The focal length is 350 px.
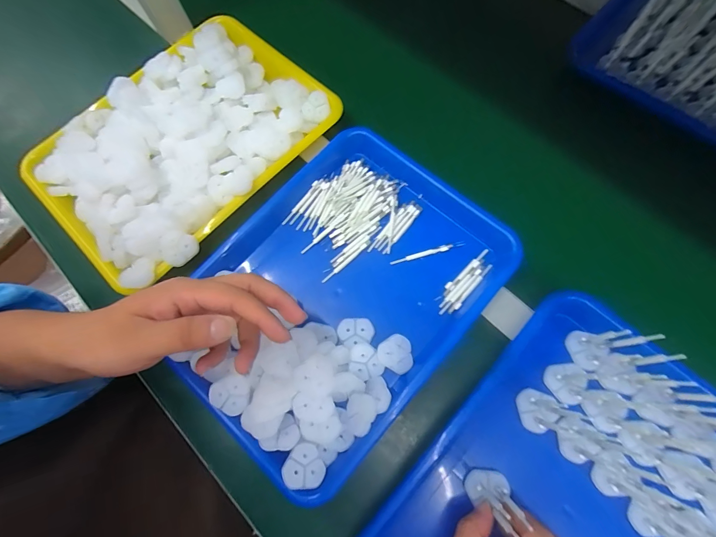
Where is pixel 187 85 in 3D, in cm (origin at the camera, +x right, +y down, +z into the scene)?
(-20.8, -22.4, 42.4)

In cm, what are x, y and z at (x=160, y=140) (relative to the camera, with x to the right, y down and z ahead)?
(-22.9, -14.9, 40.2)

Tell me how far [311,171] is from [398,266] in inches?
5.98

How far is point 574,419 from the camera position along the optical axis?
0.312 m

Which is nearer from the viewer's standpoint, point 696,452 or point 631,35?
point 696,452

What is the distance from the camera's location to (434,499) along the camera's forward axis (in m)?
0.319

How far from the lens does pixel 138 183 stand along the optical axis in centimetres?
38.5

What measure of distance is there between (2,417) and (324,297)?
0.834 feet

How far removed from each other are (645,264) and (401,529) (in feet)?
2.071

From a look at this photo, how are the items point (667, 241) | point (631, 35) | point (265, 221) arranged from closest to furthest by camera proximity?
1. point (265, 221)
2. point (631, 35)
3. point (667, 241)

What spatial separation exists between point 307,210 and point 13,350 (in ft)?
0.895

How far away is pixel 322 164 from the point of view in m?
0.413

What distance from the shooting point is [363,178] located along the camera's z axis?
40.4 cm

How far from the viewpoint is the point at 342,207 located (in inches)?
15.60

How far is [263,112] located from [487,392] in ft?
1.331

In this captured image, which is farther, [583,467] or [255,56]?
[255,56]

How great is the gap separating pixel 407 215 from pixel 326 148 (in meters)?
0.125

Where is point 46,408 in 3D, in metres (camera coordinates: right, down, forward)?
(-0.231, 0.104, 0.258)

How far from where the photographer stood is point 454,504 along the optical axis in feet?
1.052

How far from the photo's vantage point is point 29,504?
0.217 meters

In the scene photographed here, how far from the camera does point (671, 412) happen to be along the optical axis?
315 millimetres

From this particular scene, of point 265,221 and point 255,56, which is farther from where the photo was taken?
point 255,56

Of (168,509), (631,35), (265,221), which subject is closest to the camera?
(168,509)
